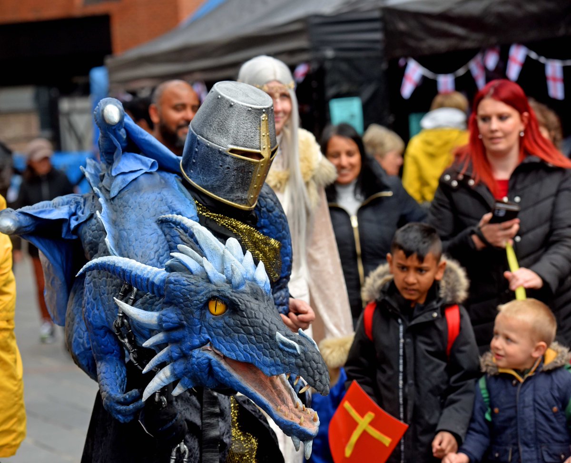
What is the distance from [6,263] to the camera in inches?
139

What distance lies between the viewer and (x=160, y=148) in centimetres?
264

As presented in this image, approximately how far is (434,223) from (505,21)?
2.93 m

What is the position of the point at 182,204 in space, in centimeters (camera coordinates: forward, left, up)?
(247, 29, 8)

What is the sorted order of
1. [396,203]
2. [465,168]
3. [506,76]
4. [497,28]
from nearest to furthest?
[465,168] → [396,203] → [497,28] → [506,76]

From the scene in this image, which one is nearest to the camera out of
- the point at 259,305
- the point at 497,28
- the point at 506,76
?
the point at 259,305

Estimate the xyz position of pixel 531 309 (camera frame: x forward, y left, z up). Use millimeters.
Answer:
(3609, -1010, -319)

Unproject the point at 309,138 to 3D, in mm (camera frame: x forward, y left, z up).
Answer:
(4219, -113, 446)

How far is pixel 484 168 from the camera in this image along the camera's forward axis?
4.21 meters

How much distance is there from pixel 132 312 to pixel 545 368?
6.61 ft

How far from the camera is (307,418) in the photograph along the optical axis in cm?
217

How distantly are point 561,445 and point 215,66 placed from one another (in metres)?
5.72

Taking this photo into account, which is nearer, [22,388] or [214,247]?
[214,247]

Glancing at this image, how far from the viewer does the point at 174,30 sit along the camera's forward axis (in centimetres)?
1023

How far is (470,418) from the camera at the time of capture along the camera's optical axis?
11.8 ft

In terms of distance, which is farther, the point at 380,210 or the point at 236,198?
the point at 380,210

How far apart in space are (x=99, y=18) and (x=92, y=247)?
60.2 feet

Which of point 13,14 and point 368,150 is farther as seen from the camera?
point 13,14

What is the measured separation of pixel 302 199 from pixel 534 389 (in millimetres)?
1291

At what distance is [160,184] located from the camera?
2525mm

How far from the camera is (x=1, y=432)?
3.39m

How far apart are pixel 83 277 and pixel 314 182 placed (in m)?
1.67

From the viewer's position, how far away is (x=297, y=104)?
4062 mm
